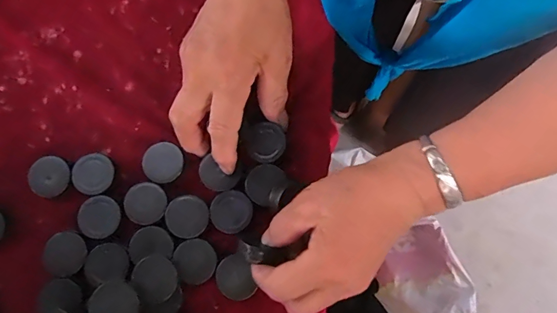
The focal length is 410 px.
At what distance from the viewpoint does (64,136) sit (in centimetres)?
33.9

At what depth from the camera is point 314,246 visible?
0.258 metres

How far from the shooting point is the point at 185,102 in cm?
29.2

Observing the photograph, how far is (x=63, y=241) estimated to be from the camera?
0.310 metres

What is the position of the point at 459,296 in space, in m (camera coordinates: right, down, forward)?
(0.288, 0.222, 0.655)

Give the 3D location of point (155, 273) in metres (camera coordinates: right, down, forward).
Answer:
(-0.089, 0.084, 0.298)

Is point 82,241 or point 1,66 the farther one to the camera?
point 1,66

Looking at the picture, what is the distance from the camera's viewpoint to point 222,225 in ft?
1.032

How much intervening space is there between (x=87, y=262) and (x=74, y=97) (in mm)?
137

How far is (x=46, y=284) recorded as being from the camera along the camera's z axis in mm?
306

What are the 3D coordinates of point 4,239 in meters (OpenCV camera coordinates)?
(-0.208, 0.063, 0.313)

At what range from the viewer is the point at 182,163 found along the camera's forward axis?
12.71 inches

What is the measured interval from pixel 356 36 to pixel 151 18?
7.37 inches

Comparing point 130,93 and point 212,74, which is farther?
point 130,93

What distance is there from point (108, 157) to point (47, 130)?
2.44 inches

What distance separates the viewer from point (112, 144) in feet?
1.107

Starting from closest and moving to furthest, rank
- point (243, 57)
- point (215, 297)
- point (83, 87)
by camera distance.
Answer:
1. point (243, 57)
2. point (215, 297)
3. point (83, 87)

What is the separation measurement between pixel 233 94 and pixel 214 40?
3.9 cm

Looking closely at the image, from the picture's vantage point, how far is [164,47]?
0.361m

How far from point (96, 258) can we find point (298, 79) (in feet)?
0.700

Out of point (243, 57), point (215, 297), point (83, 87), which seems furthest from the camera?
point (83, 87)

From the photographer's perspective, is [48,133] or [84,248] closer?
[84,248]

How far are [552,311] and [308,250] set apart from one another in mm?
1043
